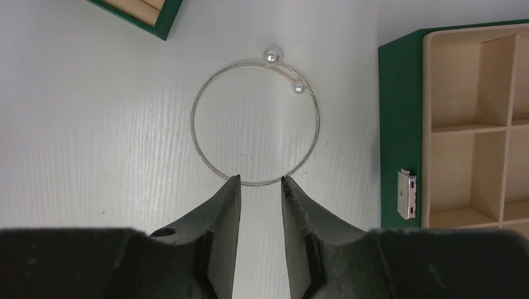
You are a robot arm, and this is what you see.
Input: A crop window starts centred on the image; to bring it closer to the green case at <160, 29>, should it slide left or right?
(A) left (B) right
Output: A
Input: Which side of the frame, right or left, is free of the green case at <160, 29>?
(A) right (B) left
Output: A
